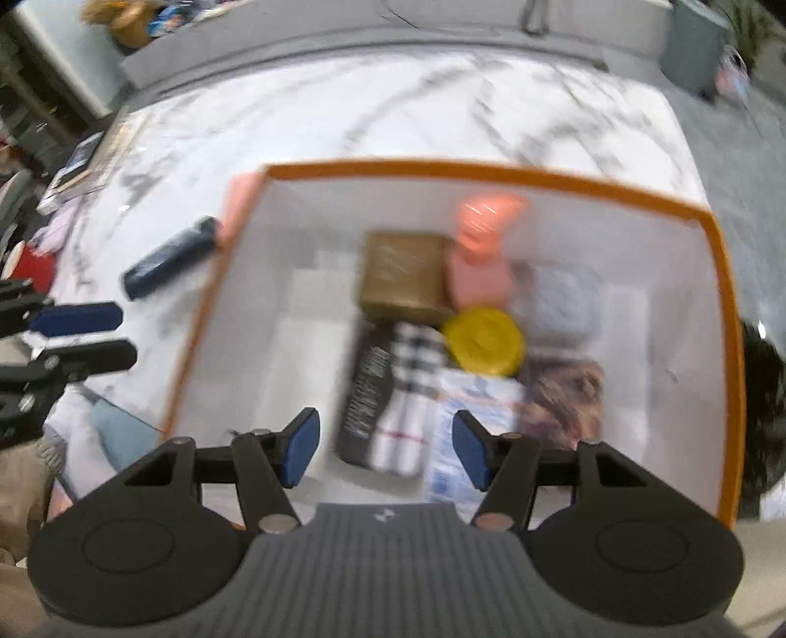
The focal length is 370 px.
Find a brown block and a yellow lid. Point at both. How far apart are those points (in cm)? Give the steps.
Brown block: pixel (403, 278), depth ≈ 25.3 cm
Yellow lid: pixel (484, 341), depth ≈ 25.0 cm
Offset across the image ≈ 7.2 cm
Depth offset = 25.3 − 25.0 = 0.3 cm
Straight-line distance = √(offset across the image² + depth offset²) = √(7.2² + 0.3²) = 7.2 cm
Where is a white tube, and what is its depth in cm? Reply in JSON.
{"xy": [480, 396], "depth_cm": 23.6}
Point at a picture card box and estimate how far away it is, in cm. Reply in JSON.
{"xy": [563, 398], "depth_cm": 22.2}
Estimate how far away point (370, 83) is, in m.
0.430
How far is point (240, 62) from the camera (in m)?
1.452
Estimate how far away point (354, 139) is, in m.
0.386
